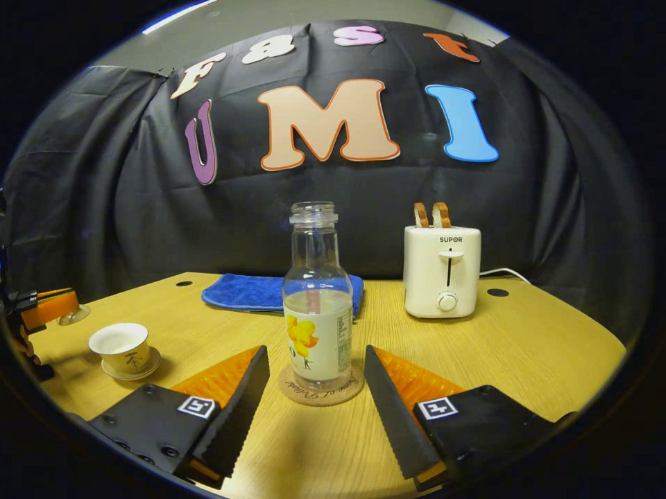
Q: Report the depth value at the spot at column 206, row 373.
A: 3.6 in.
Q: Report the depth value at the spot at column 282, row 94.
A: 20.3 in.
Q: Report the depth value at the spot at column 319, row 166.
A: 21.3 in.
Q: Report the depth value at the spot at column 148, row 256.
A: 29.0 in.
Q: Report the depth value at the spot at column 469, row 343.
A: 9.4 in.
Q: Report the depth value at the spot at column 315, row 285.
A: 6.2 in.
